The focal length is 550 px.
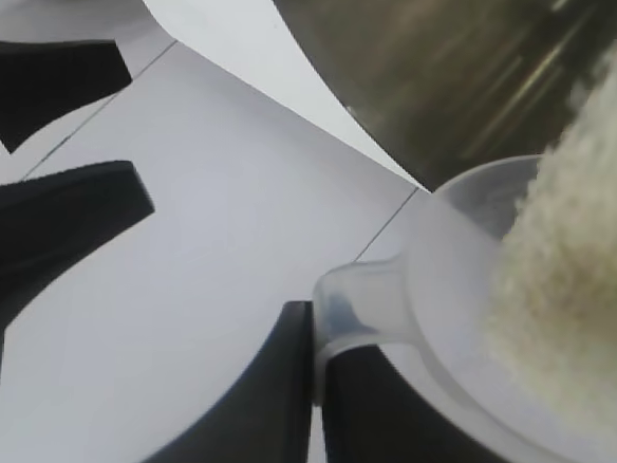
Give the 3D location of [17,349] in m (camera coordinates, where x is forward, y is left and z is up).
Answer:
(0.612, 0.316, -0.127)

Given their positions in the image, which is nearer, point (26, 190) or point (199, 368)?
point (26, 190)

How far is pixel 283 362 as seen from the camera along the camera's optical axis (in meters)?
0.092

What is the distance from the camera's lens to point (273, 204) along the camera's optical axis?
25.03 inches

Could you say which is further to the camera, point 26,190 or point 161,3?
point 161,3

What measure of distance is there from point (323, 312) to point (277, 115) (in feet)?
2.041

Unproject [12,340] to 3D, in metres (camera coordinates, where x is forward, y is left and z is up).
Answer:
(0.618, 0.325, -0.119)

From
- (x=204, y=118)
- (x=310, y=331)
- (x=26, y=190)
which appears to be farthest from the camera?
(x=204, y=118)

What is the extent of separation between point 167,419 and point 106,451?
0.062 m

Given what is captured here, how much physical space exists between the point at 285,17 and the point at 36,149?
68.5 cm

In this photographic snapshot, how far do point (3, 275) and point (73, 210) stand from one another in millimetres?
30

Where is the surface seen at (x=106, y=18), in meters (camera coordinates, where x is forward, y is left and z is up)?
(0.872, 0.322, 0.340)

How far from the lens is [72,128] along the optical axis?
0.781 meters

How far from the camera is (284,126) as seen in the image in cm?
69.6

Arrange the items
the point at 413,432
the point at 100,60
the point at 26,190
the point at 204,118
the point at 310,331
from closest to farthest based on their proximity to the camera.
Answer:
the point at 413,432 < the point at 310,331 < the point at 26,190 < the point at 100,60 < the point at 204,118

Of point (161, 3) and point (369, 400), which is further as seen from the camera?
point (161, 3)

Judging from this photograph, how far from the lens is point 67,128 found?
0.781m

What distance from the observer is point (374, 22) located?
0.214 meters

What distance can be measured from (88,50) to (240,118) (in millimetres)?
448

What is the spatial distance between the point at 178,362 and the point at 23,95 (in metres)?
0.347

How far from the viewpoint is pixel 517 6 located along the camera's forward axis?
219mm

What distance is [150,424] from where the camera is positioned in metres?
0.530

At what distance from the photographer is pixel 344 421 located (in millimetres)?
76
